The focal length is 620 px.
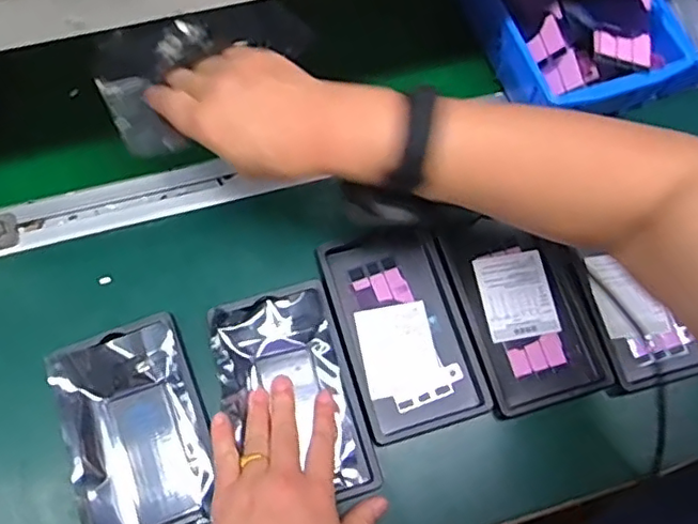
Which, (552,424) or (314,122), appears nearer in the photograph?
(314,122)

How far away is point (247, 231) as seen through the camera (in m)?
0.504

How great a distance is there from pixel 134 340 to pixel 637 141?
0.364 m

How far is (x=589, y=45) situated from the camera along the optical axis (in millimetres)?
508

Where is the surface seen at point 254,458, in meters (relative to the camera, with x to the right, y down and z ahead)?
(-0.063, 0.130, 0.411)

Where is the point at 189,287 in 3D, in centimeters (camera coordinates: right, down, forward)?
(-12.7, 2.0, 49.2)

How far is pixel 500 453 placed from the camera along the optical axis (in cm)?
48.5

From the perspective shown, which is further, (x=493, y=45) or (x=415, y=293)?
(x=493, y=45)

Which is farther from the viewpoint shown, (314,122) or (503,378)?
(503,378)

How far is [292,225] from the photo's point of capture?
1.650ft

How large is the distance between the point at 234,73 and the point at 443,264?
0.214 meters

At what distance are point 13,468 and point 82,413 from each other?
6.2 centimetres

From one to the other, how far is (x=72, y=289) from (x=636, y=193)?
0.403 metres

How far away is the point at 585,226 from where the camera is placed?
1.212 ft

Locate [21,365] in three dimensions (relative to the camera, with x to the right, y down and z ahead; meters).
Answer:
(-0.244, 0.077, 0.458)

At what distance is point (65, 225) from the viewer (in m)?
0.502

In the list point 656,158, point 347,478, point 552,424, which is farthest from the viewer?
point 552,424

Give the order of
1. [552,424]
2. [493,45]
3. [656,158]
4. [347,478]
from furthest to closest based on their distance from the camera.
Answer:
[493,45], [552,424], [347,478], [656,158]

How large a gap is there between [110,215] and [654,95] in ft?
1.599

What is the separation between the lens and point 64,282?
0.483 meters

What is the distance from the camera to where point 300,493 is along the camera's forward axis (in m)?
0.389

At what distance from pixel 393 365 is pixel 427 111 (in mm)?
215

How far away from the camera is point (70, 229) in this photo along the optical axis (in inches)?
19.71
